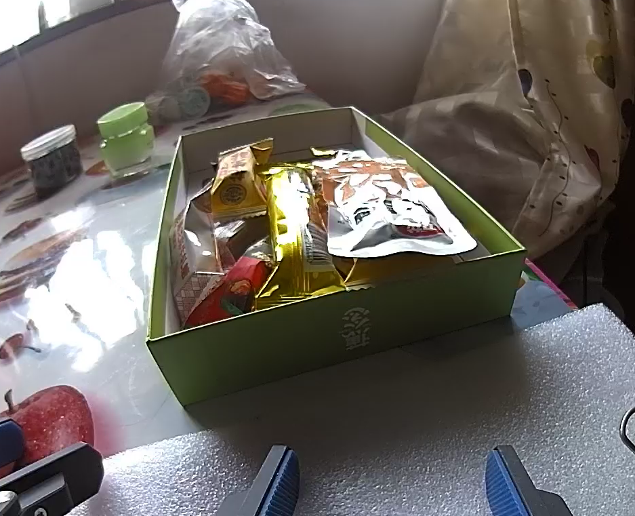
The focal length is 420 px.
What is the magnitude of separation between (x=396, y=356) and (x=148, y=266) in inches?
6.27

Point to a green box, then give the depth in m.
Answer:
(336, 327), 0.148 m

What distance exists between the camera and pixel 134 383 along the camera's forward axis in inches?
6.42

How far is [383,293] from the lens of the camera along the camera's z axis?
14.3 centimetres

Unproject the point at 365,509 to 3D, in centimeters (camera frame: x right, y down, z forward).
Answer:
(1.2, 7.2, 10.4)

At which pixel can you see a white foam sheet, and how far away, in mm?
(391,415), 131 mm

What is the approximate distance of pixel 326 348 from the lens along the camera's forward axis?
0.502ft

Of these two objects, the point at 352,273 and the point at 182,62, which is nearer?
the point at 352,273

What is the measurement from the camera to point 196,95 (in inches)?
21.60

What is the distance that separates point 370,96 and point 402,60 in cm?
9.5

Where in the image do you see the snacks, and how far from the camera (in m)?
(310, 211), 0.187 m

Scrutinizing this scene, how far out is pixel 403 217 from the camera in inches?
6.47

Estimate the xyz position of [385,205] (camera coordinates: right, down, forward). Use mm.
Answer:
(28, -22, 173)

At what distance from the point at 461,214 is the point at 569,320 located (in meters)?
0.075

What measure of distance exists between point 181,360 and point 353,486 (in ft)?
0.237

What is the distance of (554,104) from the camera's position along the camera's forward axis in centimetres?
49.5

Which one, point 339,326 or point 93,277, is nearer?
point 339,326

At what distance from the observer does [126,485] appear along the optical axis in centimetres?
11.7

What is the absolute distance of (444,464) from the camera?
11.2cm

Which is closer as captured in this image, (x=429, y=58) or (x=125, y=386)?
(x=125, y=386)
